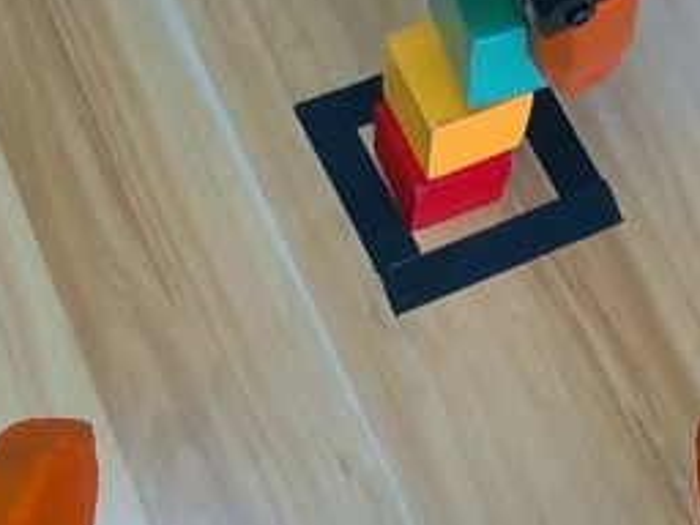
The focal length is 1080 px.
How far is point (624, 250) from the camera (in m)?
0.435
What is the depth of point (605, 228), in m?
0.438
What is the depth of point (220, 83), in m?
0.453
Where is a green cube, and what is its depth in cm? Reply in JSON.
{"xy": [482, 28], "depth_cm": 30.5}
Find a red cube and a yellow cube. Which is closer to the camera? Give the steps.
Red cube: pixel (427, 200), depth ≈ 41.4 cm
Yellow cube: pixel (452, 138), depth ≈ 37.3 cm
Depths: 37.3 < 41.4
Closer: yellow cube
